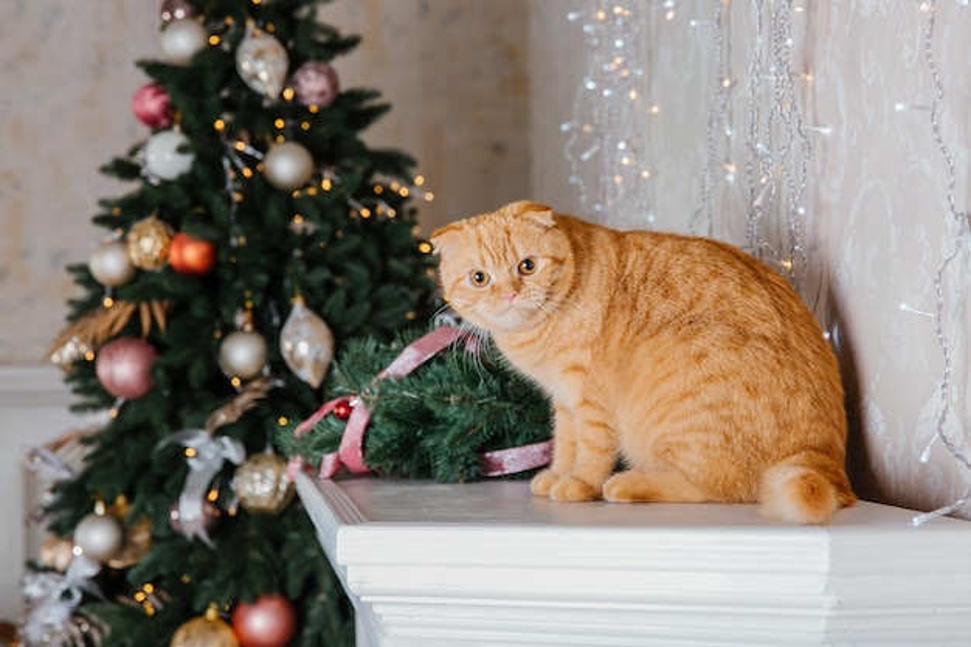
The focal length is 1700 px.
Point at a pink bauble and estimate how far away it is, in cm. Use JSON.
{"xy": [126, 366], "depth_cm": 215.3}
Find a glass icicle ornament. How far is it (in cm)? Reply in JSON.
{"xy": [306, 343], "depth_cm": 213.5}
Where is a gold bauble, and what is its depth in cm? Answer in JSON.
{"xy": [264, 484], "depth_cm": 213.0}
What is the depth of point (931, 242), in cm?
138.1
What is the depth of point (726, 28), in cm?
176.5
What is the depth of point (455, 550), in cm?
130.3
